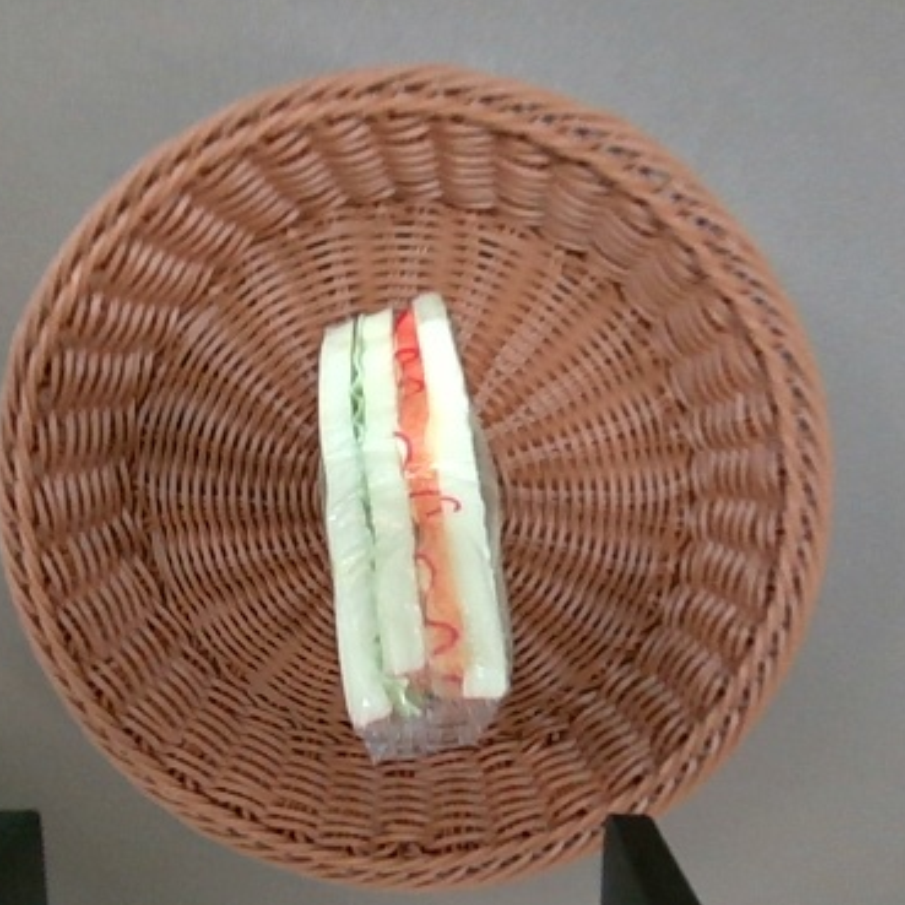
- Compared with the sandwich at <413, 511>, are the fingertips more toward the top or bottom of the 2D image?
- Bottom.
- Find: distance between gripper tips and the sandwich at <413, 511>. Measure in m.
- Roughly 0.134 m.
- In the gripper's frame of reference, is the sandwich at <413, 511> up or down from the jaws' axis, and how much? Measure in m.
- 0.035 m up.
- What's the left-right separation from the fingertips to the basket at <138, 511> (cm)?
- 9.3 cm to the left.
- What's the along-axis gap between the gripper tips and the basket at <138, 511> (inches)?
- Roughly 9.0 in.
